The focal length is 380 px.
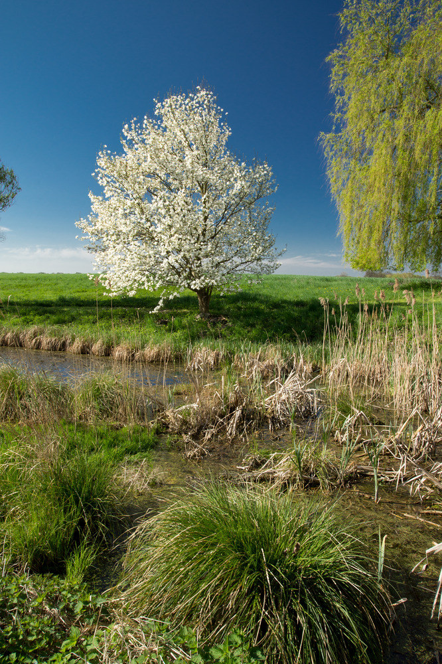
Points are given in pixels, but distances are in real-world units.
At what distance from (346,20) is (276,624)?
20.1 m

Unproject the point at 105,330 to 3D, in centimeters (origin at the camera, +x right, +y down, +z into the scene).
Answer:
(-373, -5, 1217)

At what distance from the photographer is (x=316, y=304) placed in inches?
646

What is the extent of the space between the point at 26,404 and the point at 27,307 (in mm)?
13829

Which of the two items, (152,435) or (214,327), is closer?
(152,435)

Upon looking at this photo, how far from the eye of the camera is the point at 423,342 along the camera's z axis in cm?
565

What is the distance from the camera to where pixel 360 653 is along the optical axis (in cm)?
219

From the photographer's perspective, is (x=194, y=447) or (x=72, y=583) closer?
(x=72, y=583)

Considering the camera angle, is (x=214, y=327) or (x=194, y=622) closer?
(x=194, y=622)

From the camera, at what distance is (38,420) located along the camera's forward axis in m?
5.08

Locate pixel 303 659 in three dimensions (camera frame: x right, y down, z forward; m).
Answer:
(0.45, 1.78, 2.06)

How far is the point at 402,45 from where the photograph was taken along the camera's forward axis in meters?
14.4

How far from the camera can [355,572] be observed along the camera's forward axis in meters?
2.37

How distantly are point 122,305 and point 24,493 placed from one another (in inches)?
641

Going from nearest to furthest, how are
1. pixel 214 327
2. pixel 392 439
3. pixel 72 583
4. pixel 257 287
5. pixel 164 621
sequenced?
pixel 164 621 < pixel 72 583 < pixel 392 439 < pixel 214 327 < pixel 257 287

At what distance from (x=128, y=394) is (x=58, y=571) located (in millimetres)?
3063

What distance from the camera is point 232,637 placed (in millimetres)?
1942

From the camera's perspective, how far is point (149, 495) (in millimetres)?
4023

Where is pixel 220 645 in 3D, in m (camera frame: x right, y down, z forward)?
(0.00, 1.59, 1.93)

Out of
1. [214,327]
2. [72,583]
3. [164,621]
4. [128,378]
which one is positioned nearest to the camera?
[164,621]

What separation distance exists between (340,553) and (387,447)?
286 centimetres

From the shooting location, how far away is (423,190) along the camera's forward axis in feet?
46.4

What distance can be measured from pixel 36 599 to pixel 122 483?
1.69 meters
